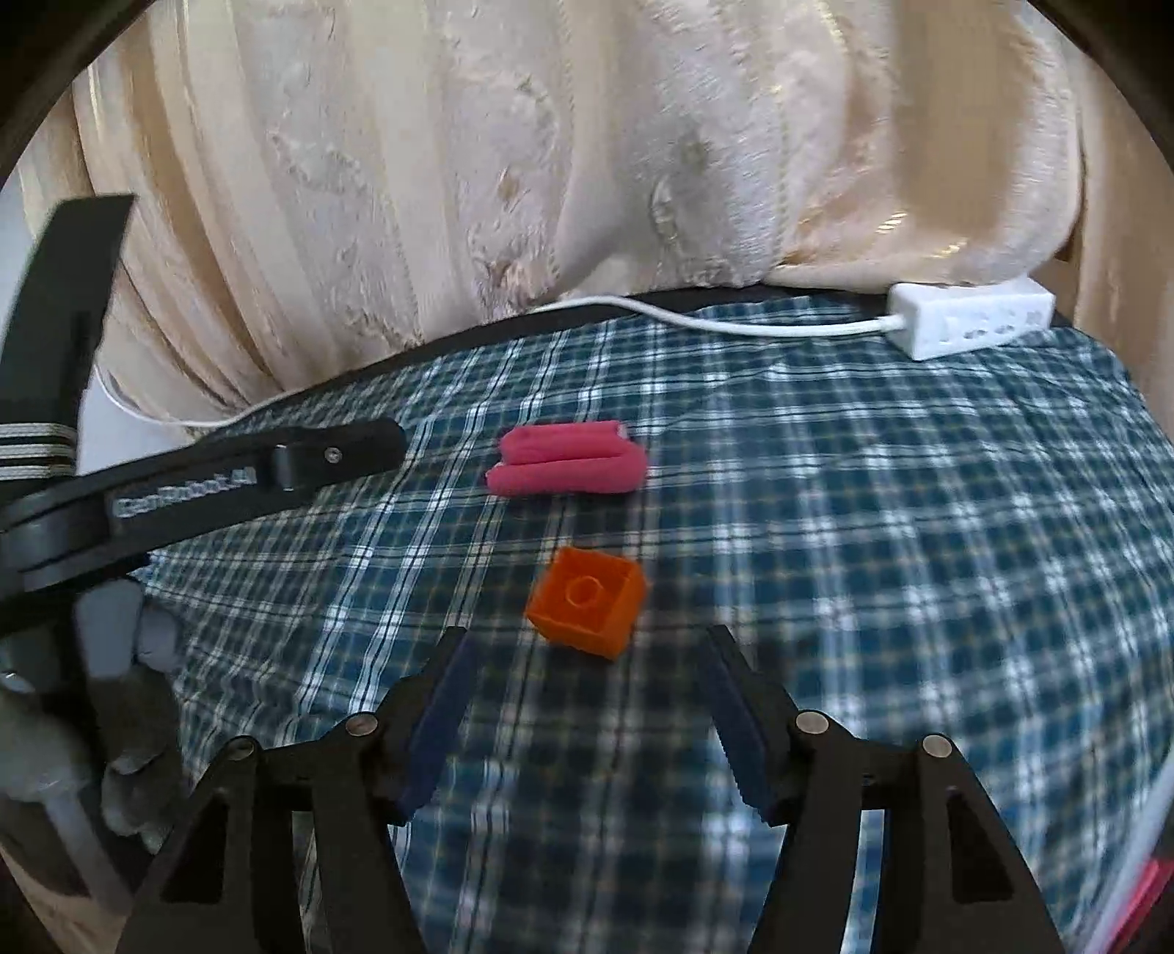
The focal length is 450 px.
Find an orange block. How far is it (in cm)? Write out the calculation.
Position in the image: (585, 604)
Opposite edges: (539, 583), (636, 616)
Size in pixels = √((636 - 539)² + (616 - 583)²) = 102 px
True size ≈ 3.7 cm
Depth = focal length · true size / size in pixels = 450 · 3.7 / 102 = 16.3 cm
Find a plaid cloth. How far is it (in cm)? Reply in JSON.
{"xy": [943, 544], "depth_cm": 14.6}
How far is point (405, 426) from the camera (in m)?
0.306
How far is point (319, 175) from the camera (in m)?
0.245
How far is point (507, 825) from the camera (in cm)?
12.4
